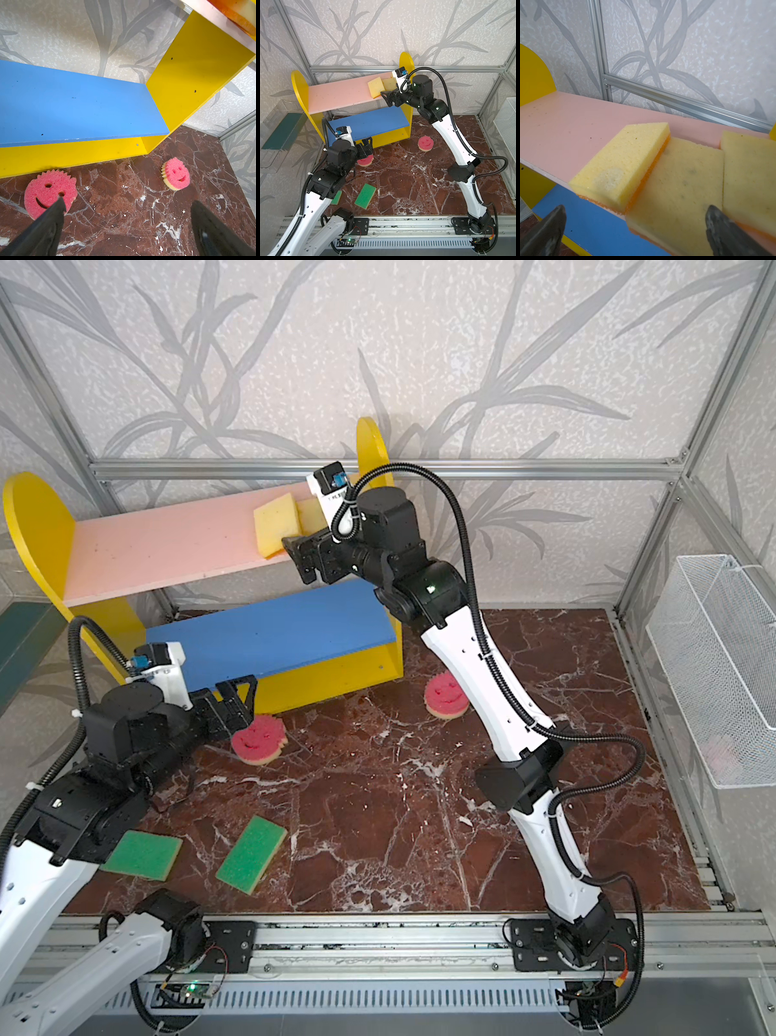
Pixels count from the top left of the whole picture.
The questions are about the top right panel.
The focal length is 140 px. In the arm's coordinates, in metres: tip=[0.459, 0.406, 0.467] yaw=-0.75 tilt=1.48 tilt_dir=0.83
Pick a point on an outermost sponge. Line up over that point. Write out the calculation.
Outermost sponge: pixel (622, 163)
Going straight down, the gripper lands at: (634, 235)
Gap right in the picture ≈ -0.011 m
Gap up in the picture ≈ 0.057 m
Picture right, in the arm's axes = (cos(yaw), sin(yaw)) = (cos(-0.75), sin(-0.75)) = (0.732, -0.682)
Picture up, in the arm's axes = (-sin(yaw), cos(yaw)) = (0.682, 0.732)
Move = gap right × picture right + gap up × picture up = -0.011 × (0.732, -0.682) + 0.057 × (0.682, 0.732) = (0.031, 0.049) m
Target = tip + move = (0.459, 0.406) + (0.031, 0.049) = (0.490, 0.455) m
Length of the move = √(0.031² + 0.049²) = 0.058 m
Already lined up (within 0.02 m)? 0.058 ≥ 0.02, so no
